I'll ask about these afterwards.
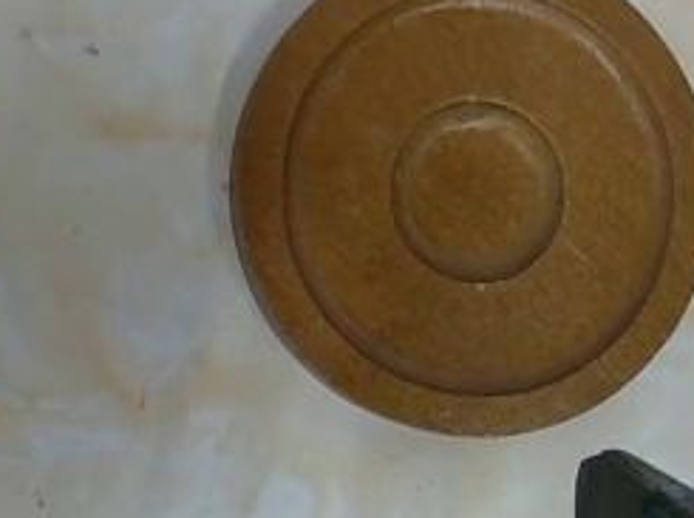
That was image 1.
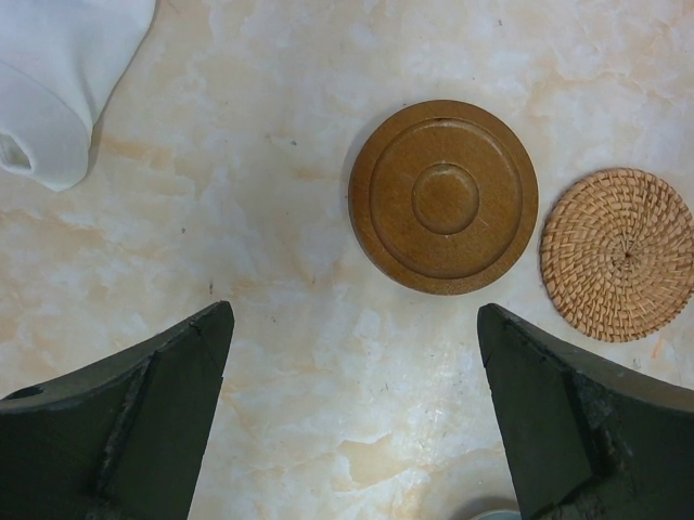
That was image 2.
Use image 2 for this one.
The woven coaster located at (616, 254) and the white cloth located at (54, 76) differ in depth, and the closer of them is the white cloth.
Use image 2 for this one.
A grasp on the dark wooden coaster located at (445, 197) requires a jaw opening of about 107 mm.
